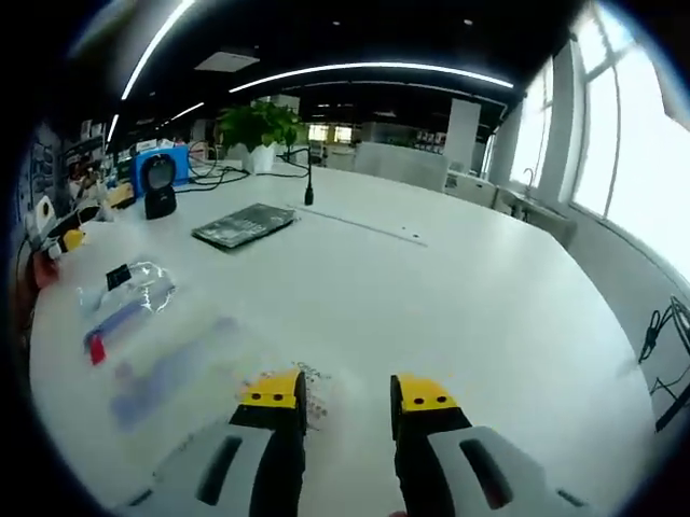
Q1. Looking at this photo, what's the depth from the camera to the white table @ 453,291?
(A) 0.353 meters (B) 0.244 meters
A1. B

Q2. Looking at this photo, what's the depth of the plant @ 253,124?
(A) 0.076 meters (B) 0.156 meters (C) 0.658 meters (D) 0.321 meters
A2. C

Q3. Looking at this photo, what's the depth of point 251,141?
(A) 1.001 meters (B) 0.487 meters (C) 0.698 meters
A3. C

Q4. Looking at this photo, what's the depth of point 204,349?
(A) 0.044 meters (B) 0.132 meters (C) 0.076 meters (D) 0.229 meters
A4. B

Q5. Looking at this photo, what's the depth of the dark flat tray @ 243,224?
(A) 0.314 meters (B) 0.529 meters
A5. A

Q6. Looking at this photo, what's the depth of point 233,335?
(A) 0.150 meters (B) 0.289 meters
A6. A

